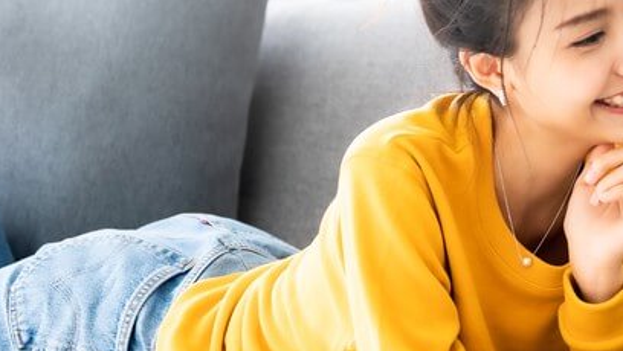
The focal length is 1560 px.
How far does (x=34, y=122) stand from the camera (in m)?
2.22

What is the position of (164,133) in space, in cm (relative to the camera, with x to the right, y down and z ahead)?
(-20, -6, 219)

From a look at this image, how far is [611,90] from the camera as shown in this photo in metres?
1.35

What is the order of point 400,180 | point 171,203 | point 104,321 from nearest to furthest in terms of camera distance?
1. point 400,180
2. point 104,321
3. point 171,203

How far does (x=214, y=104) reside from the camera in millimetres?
2190

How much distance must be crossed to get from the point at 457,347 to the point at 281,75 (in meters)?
1.01

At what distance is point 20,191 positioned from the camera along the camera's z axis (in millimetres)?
2222

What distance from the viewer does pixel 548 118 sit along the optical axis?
1.38m

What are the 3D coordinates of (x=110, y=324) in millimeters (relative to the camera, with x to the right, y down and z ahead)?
(-218, 162, 1746)

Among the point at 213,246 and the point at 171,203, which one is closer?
the point at 213,246

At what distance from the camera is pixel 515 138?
1464 millimetres

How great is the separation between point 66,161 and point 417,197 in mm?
942

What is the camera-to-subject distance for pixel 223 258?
70.2 inches

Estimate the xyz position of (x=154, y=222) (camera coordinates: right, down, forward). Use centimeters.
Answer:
(-21, 6, 213)

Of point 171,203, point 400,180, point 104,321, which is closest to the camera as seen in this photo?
point 400,180

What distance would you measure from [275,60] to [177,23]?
19 centimetres

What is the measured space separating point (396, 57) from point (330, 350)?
73 centimetres

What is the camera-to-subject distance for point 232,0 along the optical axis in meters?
2.22

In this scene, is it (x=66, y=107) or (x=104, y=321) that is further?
(x=66, y=107)

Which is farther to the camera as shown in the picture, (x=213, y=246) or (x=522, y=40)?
(x=213, y=246)

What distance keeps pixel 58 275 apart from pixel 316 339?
42 cm

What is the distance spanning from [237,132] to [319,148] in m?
0.12

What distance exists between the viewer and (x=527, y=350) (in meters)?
1.47
